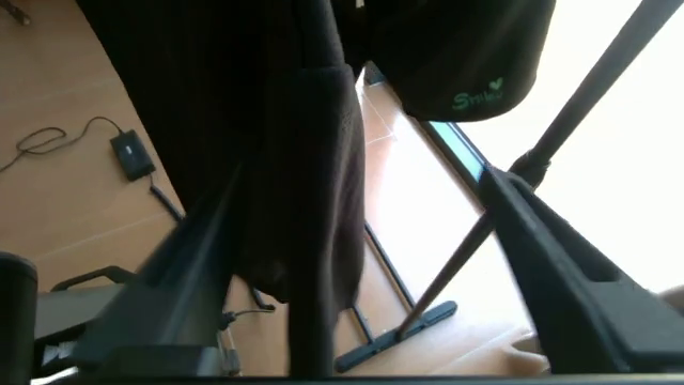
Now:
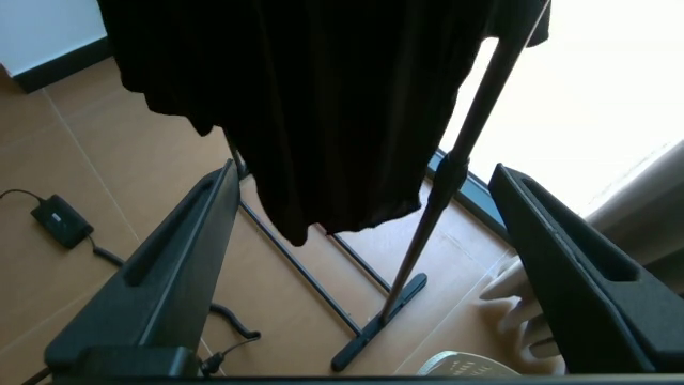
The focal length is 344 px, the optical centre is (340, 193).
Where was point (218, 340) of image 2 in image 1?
[234, 303]
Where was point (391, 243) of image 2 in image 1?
[429, 261]
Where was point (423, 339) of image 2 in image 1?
[437, 369]
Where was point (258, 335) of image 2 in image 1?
[272, 309]
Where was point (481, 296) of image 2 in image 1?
[513, 344]
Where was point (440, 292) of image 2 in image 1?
[468, 326]
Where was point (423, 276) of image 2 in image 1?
[453, 304]
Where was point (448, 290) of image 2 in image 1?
[477, 326]
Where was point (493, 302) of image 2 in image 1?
[524, 354]
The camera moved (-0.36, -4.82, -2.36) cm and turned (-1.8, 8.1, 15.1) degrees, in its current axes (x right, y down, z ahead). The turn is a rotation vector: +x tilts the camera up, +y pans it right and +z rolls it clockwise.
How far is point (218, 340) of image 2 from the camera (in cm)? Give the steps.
Match in image 1: (234, 303)
Lens distortion: small
Without the rotation = (234, 303) rotated by (1.8, -8.1, -15.1) degrees = (213, 327)
Shift in y = 327 - 340 = -13 px
Pixels from centre = 327 - 193 = 134 px
Depth = (focal length * move down - pixels from centre * move ahead) / shift = (344 * (-4.82) - 134 * (-2.36)) / (-13) = (-1658.08 - (-316.24)) / (-13) = -1341.84 / (-13) = 103.2 cm
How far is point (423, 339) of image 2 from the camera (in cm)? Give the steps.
Match in image 1: (437, 369)
Lens distortion: small
Without the rotation = (437, 369) rotated by (1.8, -8.1, -15.1) degrees = (424, 326)
Shift in y = 326 - 339 = -13 px
Pixels from centre = 326 - 193 = 133 px
Depth = (focal length * move down - pixels from centre * move ahead) / shift = (344 * (-4.82) - 133 * (-2.36)) / (-13) = (-1658.08 - (-313.88)) / (-13) = -1344.2 / (-13) = 103.4 cm
